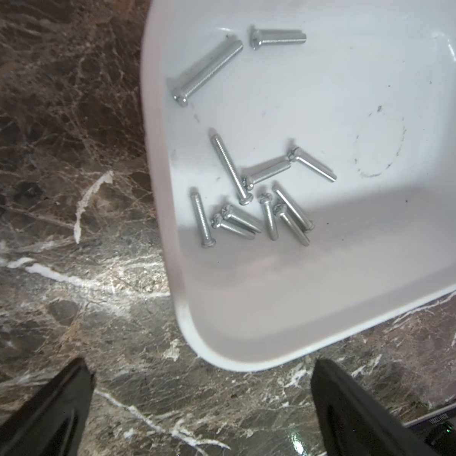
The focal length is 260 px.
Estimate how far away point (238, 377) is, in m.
0.213
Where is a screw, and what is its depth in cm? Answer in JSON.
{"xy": [244, 197], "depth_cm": 15.6}
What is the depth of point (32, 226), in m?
0.126
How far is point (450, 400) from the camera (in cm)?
39.4
